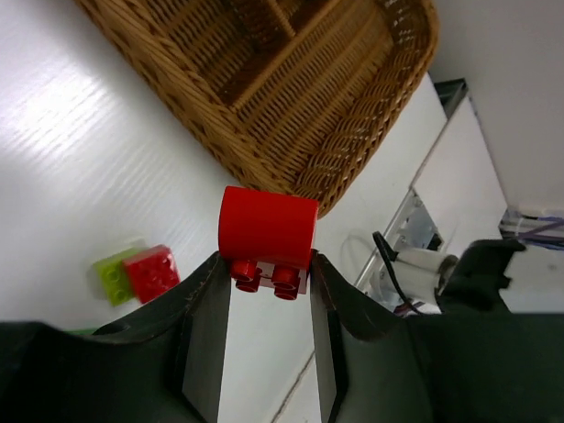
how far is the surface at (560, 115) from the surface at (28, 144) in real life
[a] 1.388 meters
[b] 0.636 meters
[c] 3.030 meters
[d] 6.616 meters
[b]
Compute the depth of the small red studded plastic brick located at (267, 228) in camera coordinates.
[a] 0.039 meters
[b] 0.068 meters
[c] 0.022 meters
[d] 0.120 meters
[d]
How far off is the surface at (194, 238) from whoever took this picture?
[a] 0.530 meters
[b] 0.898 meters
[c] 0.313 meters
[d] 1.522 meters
[c]
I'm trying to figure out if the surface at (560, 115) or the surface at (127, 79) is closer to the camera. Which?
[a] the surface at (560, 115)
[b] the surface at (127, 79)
[b]
